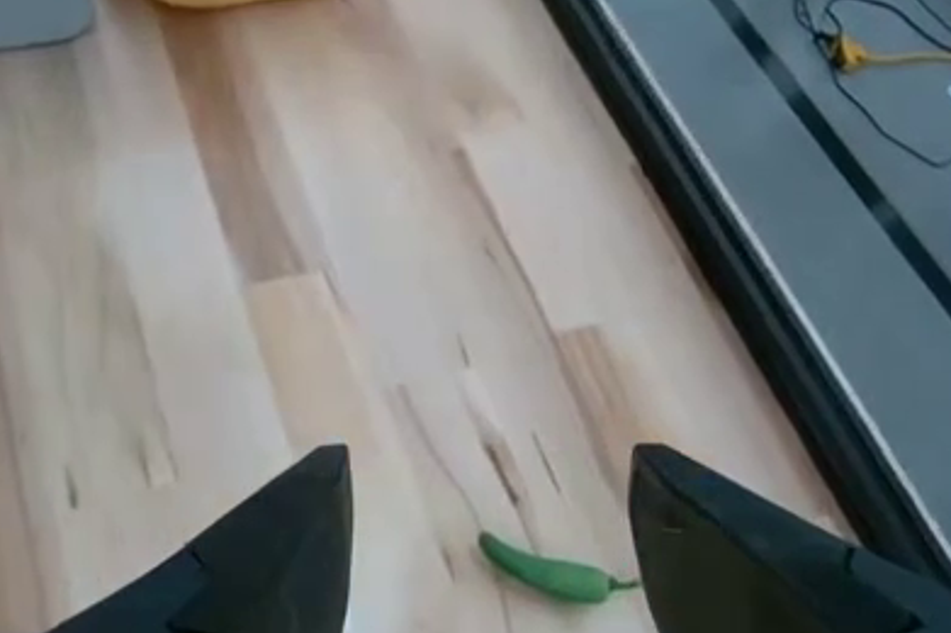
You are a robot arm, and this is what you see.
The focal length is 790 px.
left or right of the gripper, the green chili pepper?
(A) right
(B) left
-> A
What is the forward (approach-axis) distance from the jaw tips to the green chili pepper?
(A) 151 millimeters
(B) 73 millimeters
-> A
